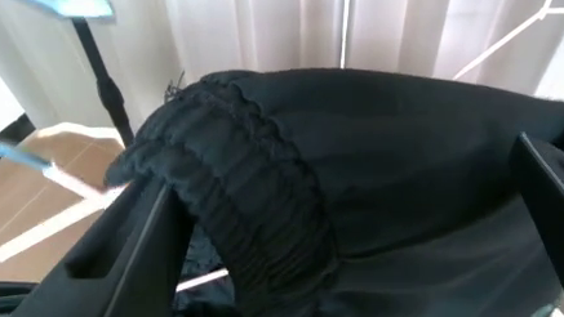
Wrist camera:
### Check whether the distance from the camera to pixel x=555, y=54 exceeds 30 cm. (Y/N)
Y.

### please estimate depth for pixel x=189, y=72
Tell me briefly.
Around 108.7 cm.

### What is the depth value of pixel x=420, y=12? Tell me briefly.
73.7 cm or so.

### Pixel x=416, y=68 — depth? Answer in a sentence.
I'd estimate 82.6 cm.

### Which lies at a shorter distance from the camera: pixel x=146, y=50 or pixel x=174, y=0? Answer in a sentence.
That's pixel x=174, y=0.

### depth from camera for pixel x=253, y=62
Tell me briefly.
98.5 cm from the camera.

